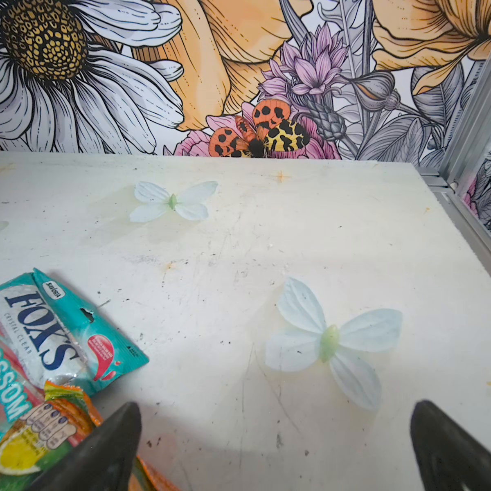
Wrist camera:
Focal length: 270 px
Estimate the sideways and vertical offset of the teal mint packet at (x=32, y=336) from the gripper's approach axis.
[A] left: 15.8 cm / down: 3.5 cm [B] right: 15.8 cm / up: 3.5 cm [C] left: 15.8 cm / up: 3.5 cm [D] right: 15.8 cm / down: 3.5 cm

[A] left: 15.8 cm / down: 3.5 cm

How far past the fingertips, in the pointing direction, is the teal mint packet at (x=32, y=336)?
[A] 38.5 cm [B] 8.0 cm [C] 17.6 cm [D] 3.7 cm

[B] 8.0 cm

